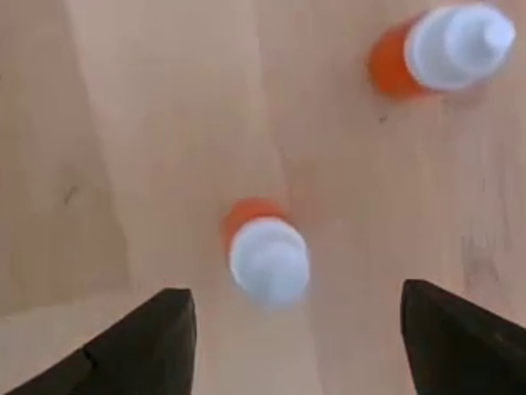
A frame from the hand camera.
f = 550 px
If a hook dragged the small bottle near (441, 52) horizontally until it lined up with the picture's centre, would it move right or left? Answer: left
If a printer prints this photo starting from its bottom edge, which of the small bottle near (441, 52) or the white cap near (269, 252) gets printed first? Answer: the white cap
Looking from the camera, should the label 'the white cap near (269, 252) is on the right of the small bottle near (441, 52)' be rejected? Answer: yes
